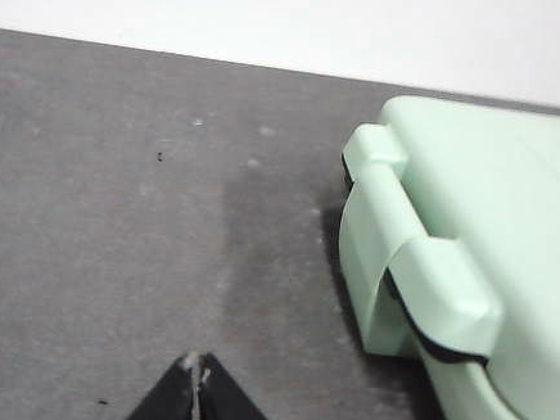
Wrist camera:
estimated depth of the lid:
232 mm
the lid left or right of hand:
right
